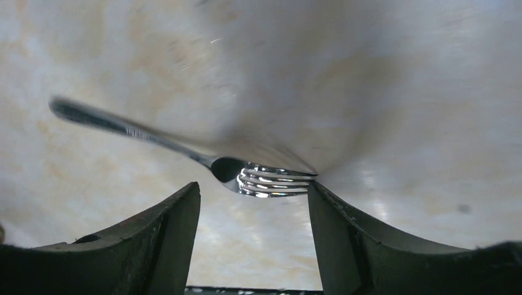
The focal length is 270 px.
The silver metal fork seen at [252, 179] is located 1 centimeter from the end effector's fingertips.
